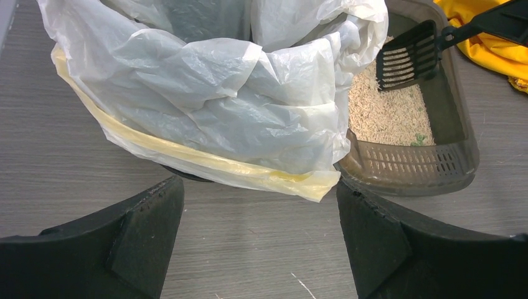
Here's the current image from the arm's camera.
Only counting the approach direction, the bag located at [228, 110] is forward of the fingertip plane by 52 mm.
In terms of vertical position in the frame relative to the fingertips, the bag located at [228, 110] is further up.
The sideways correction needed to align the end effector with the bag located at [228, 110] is 21 mm to the left.
